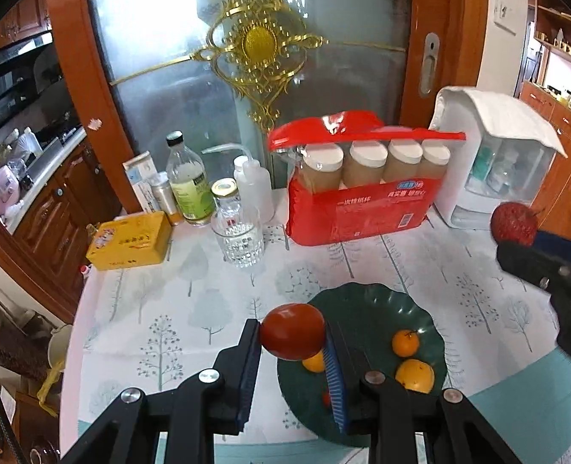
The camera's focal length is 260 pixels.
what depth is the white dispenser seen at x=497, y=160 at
0.386 m
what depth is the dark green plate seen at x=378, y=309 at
0.368 m
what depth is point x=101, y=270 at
0.467 m
